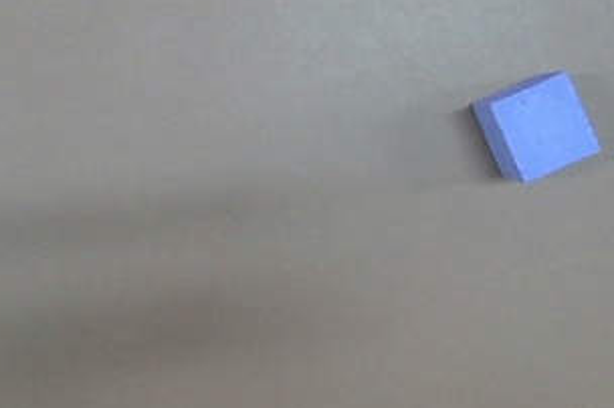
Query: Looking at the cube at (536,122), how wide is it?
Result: about 68 millimetres
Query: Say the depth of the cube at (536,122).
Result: about 540 millimetres
